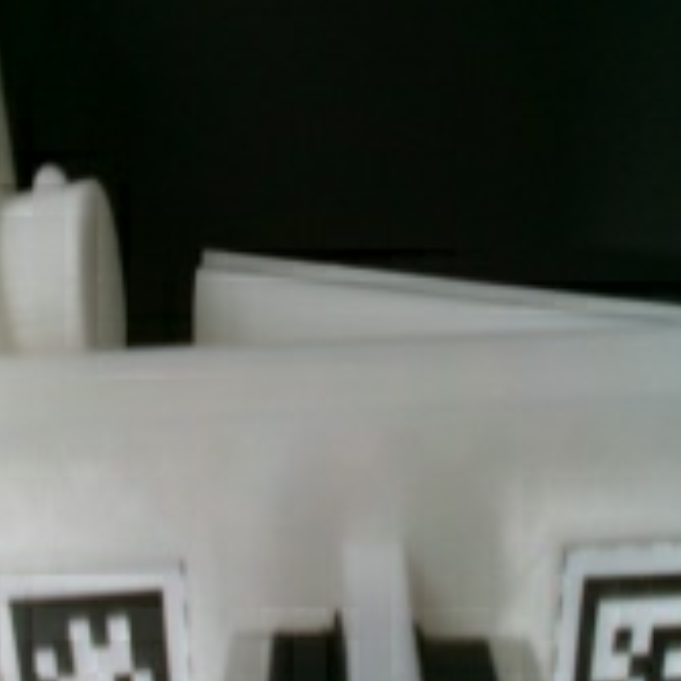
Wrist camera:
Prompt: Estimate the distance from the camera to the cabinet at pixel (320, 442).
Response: Its depth is about 4.0 inches.

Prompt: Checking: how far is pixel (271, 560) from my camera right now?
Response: Depth: 4.1 inches.

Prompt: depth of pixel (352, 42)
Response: Roughly 4.9 inches.

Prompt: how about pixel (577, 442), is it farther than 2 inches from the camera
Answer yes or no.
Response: yes

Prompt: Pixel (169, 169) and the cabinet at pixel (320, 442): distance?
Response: I get 2.0 inches.

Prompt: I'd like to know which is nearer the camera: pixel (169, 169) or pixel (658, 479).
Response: The closer one is pixel (658, 479).

